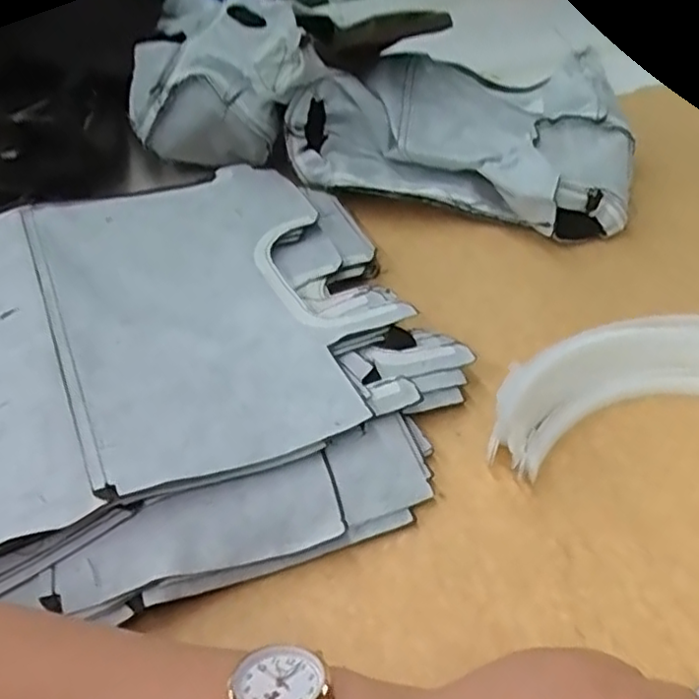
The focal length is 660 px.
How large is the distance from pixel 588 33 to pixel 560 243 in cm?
112.8

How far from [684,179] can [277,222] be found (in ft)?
1.13

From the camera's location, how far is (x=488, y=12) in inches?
52.01

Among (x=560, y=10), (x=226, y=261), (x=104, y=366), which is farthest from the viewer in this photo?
(x=560, y=10)

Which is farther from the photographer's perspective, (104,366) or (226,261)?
(226,261)

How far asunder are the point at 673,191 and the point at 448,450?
33.7 centimetres

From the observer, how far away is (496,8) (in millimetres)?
1327

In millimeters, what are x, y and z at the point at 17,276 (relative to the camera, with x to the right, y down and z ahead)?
(-211, -47, 422)

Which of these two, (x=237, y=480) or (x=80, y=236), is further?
(x=80, y=236)

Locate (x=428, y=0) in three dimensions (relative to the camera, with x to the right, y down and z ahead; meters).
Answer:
(0.146, -0.644, 1.226)

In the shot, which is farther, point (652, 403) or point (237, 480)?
point (652, 403)

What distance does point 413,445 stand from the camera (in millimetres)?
340

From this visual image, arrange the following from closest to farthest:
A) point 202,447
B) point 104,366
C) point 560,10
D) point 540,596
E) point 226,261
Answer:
point 540,596
point 202,447
point 104,366
point 226,261
point 560,10

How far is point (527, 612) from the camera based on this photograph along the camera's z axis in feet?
0.92

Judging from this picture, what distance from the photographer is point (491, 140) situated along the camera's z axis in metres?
0.51

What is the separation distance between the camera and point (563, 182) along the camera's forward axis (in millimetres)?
463

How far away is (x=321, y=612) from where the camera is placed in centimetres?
28.6

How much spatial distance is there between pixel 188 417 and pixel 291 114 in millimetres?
297

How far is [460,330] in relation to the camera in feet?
1.40

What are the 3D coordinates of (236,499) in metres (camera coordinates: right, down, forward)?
(-0.052, 0.070, 0.308)

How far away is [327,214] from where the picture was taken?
49.6 centimetres

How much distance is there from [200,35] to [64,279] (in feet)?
0.79

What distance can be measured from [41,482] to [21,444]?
1.39 inches
